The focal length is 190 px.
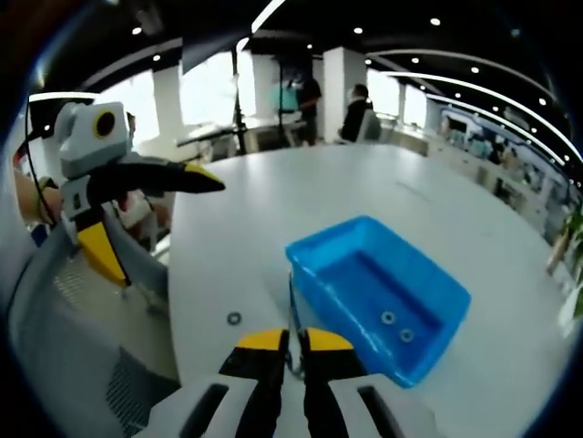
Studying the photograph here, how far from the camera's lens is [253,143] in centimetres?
264.6

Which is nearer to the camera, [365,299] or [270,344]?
[270,344]

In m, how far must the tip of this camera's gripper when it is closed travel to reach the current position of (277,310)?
0.073

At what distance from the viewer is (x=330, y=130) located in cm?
351.6

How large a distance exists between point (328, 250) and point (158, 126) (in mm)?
4398

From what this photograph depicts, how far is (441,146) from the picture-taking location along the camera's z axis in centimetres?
172.2

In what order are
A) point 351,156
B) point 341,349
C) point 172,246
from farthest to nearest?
1. point 351,156
2. point 172,246
3. point 341,349

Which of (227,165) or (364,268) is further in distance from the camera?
(227,165)

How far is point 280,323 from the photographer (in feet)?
0.591

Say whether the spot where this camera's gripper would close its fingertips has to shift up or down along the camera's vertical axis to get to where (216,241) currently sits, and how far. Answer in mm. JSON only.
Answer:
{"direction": "up", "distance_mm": 48}

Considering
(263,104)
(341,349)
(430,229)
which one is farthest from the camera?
(263,104)

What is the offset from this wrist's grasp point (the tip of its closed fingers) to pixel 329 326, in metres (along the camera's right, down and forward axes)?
(0.031, 0.029, 0.045)

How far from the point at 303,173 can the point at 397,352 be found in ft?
1.540

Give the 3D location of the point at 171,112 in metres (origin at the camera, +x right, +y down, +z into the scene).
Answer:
(-2.463, -2.425, 2.771)

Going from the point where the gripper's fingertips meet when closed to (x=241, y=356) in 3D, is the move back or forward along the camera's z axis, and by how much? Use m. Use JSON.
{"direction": "back", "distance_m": 0.058}

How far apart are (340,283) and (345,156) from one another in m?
0.603

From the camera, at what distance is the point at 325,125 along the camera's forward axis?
11.781 feet

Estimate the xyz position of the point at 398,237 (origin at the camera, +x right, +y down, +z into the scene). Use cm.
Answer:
(12.0, 0.6, 19.9)

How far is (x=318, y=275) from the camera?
22.6cm

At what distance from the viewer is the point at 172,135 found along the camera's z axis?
3050 mm

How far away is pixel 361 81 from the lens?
2.677m

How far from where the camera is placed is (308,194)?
0.408 metres

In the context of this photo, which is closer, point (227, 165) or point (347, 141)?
point (227, 165)

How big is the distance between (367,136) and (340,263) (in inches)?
61.27

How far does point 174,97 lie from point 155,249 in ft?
12.196

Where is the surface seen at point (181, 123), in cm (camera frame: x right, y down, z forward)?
(-228.0, -222.2, 300.1)

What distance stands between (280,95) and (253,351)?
78.27 inches
